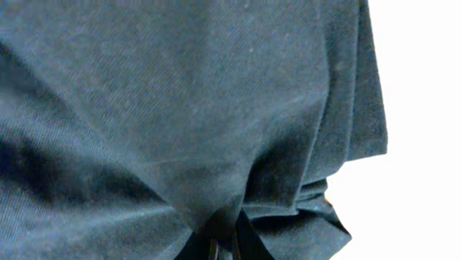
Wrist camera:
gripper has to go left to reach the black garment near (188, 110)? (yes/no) Yes
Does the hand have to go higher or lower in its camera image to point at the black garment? up
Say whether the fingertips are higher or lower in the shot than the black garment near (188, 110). Lower
